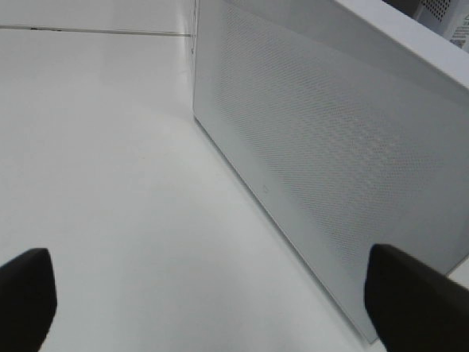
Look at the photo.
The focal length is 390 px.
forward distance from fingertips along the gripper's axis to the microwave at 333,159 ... 8 inches.
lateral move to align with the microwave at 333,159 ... 4 inches to the right.
